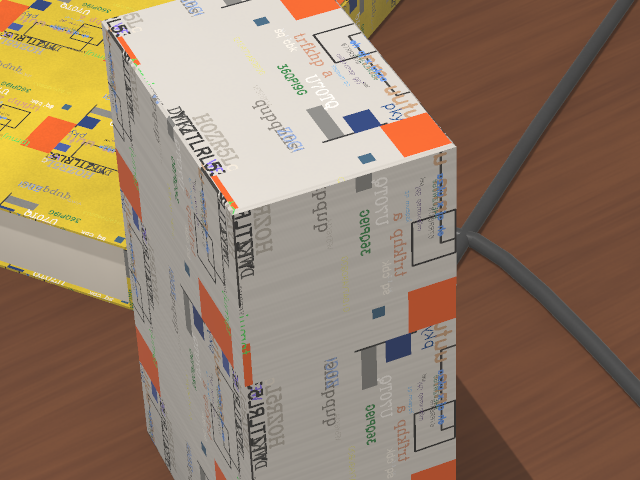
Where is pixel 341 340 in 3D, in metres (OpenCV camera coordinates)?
(0.006, 0.028, 0.659)

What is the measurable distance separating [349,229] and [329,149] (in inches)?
0.86

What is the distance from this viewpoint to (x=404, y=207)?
2.099 feet

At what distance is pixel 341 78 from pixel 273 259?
6.0 cm

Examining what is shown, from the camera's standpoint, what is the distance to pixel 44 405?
2.634 ft

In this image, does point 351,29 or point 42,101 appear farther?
point 42,101

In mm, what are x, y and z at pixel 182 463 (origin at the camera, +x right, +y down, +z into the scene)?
(-43, 71, 755)

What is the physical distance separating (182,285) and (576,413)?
16.8cm

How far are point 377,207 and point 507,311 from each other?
0.671ft

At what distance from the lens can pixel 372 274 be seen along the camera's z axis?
2.131 ft

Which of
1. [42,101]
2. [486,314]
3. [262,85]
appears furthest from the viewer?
[42,101]

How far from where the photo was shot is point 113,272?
0.83 m

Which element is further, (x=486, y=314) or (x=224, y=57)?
(x=486, y=314)

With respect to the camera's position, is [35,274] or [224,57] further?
[35,274]

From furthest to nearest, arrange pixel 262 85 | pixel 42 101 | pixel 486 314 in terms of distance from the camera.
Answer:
1. pixel 42 101
2. pixel 486 314
3. pixel 262 85

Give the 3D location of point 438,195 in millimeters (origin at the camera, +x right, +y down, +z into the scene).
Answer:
(32, -12, 642)

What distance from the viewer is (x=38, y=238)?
0.84m

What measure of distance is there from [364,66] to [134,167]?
0.08 meters

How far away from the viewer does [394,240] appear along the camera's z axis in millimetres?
645

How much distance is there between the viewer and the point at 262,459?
2.212ft

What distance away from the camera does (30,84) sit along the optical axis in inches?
35.26

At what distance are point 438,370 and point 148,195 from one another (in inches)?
3.86

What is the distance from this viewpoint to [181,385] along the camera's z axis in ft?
2.38
